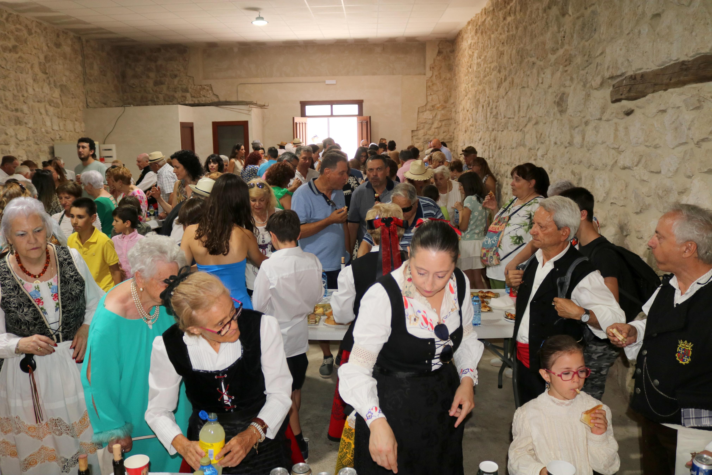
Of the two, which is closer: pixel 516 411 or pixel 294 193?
pixel 516 411

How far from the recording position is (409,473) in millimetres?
1885

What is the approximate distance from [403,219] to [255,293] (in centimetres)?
106

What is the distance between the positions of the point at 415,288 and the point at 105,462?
1.49 metres

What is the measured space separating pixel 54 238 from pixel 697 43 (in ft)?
12.1

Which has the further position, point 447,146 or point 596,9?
point 447,146

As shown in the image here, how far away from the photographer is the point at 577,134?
471 centimetres

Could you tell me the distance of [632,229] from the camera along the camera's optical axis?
11.9 feet

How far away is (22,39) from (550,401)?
452 inches

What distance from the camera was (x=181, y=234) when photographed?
3854 millimetres

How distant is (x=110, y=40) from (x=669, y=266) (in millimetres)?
13763

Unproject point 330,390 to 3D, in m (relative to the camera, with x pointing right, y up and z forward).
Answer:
(-0.21, -1.24, 3.96)

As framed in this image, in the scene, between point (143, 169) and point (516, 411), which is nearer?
point (516, 411)

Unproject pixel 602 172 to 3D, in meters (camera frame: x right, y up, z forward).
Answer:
(2.09, 0.55, 4.16)

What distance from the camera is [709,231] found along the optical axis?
6.28 feet

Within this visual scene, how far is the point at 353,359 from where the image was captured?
1.72 m

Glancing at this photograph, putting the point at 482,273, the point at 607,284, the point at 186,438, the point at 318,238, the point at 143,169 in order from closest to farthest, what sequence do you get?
the point at 186,438 → the point at 607,284 → the point at 318,238 → the point at 482,273 → the point at 143,169

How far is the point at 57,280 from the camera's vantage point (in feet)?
7.86

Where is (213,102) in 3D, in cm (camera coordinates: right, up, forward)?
(-378, 359, 1298)

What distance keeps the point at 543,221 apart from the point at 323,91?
475 inches

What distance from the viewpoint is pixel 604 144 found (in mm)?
4133

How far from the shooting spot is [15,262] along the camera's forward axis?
2354 mm

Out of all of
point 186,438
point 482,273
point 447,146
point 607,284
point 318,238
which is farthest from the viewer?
point 447,146
